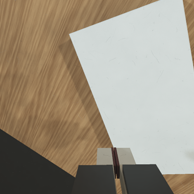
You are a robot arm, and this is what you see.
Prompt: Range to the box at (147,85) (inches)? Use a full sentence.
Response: The camera depth at the box at (147,85) is 7.9 inches.

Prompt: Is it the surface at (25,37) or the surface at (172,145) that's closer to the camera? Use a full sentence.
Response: In this photo, of the surface at (25,37) and the surface at (172,145), the one closer to the camera is the surface at (172,145).

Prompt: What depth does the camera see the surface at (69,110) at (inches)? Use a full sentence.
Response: The surface at (69,110) lies at roughly 13.1 inches from the camera.

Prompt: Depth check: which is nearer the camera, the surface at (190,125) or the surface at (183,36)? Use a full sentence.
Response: Between the surface at (183,36) and the surface at (190,125), the nearer to the camera turns out to be the surface at (183,36).

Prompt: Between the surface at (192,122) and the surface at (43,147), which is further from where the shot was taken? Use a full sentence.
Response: From the camera's viewpoint, the farther of the surface at (43,147) and the surface at (192,122) is the surface at (43,147).

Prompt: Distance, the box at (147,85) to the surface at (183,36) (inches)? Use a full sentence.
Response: The 3D distance between the box at (147,85) and the surface at (183,36) comes to 2.4 inches.

